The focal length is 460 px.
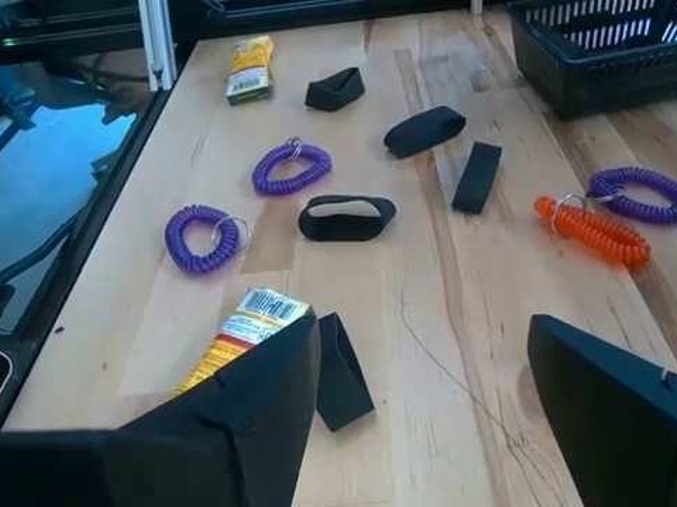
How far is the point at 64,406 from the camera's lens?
0.233m

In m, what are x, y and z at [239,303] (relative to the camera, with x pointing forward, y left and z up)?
(0.257, 0.053, -0.027)

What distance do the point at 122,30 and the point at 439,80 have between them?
36.0cm

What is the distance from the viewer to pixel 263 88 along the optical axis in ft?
1.312

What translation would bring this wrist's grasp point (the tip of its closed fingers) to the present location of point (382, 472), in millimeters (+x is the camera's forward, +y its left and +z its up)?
(77, 5, -71)

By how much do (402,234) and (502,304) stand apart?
7.4 centimetres

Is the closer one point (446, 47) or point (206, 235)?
point (206, 235)

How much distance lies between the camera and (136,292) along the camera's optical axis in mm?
277

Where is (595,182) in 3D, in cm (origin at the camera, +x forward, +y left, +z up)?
(26.4, -15.8, 4.4)

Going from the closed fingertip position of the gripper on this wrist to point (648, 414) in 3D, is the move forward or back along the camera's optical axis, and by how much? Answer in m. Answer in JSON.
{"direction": "back", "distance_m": 0.046}

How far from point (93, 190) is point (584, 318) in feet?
1.115

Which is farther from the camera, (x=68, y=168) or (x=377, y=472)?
(x=68, y=168)

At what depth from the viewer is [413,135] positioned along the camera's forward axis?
318mm

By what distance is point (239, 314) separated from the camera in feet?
0.760

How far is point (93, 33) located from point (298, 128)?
1.038ft

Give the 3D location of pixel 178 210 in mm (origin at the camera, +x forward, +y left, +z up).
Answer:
(321, 107, 29)

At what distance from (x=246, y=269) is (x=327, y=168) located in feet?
0.312

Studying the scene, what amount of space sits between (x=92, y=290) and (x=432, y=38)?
0.368 m

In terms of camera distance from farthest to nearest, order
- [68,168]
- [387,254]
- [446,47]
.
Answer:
[68,168] > [446,47] > [387,254]

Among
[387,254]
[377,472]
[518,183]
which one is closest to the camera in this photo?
[377,472]

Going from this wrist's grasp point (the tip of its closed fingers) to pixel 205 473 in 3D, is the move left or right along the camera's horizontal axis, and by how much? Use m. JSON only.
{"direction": "left", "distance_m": 0.038}

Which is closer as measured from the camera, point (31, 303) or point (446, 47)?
point (31, 303)

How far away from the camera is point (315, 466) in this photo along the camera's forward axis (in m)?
0.191

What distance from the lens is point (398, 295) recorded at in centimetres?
24.2

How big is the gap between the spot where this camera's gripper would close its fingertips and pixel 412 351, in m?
0.116

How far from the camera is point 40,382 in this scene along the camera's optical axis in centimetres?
24.6

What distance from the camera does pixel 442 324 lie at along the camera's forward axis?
0.739ft
